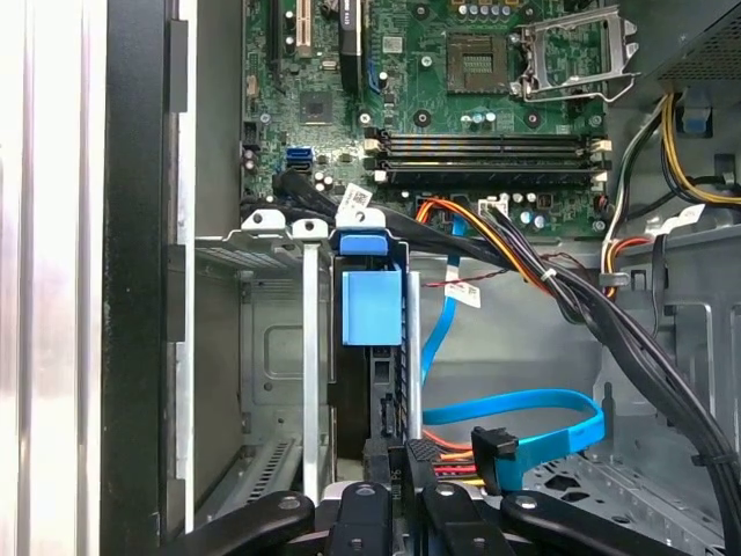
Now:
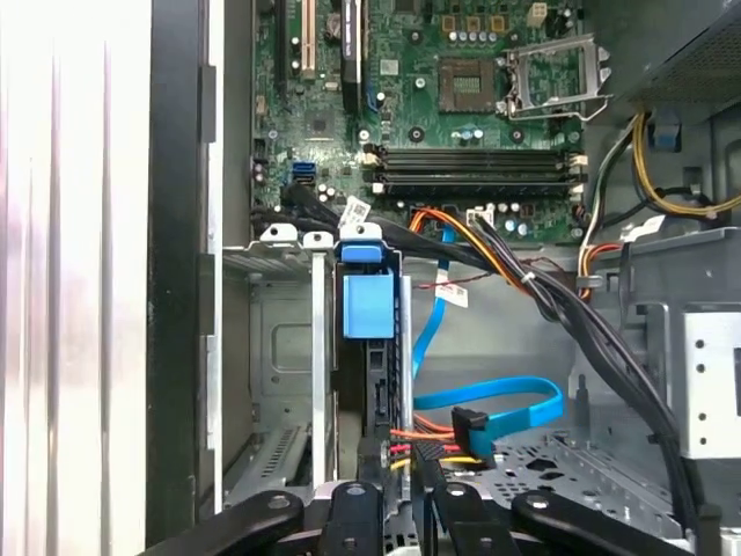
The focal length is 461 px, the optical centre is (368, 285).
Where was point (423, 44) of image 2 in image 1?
[429, 19]
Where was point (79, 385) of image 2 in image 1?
[52, 397]
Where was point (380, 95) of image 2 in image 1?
[382, 75]
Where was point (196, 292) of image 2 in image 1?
[162, 290]
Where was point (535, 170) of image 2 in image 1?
[553, 157]
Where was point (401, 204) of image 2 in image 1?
[405, 194]
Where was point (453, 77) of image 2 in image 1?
[462, 55]
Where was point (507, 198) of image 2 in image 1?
[523, 188]
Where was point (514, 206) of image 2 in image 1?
[530, 196]
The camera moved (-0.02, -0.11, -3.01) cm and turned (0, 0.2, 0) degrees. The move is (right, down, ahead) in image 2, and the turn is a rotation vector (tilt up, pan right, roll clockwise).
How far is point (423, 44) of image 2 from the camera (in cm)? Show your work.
Match in image 1: (429, 19)
Lens distortion: small
With the camera's turn undone = (429, 19) rotated by (0, -0.2, 0) degrees = (427, 19)
Shift in y = 19 - 44 = -25 px
Pixels from centre = 19 - 285 = -266 px
Depth = (focal length × move down - pixels from centre × move ahead) / shift = (461 × (-0.11) - (-266) × (-3.01)) / (-25) = (-50.71 - 800.66) / (-25) = -851.37 / (-25) = 34.1 cm
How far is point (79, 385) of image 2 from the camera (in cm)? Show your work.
Match in image 1: (52, 397)
Lens distortion: small
With the camera's turn undone = (52, 397) rotated by (0, -0.2, 0) degrees = (50, 397)
Shift in x = 50 - 79 = -29 px
Pixels from centre = 50 - 368 = -318 px
Depth = (focal length × move right - pixels from centre × move ahead) / shift = (461 × (-0.02) - (-318) × (-3.01)) / (-29) = (-9.22 - 957.18) / (-29) = -966.4 / (-29) = 33.3 cm
